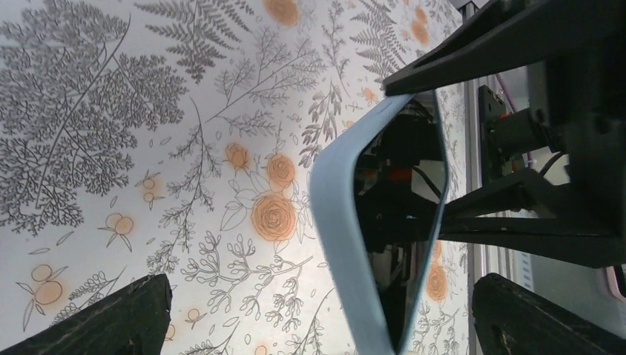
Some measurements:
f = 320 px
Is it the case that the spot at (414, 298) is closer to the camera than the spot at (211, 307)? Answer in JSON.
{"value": true}
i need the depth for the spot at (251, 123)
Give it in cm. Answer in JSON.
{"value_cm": 26.8}
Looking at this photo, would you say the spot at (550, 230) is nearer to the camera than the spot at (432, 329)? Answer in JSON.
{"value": true}
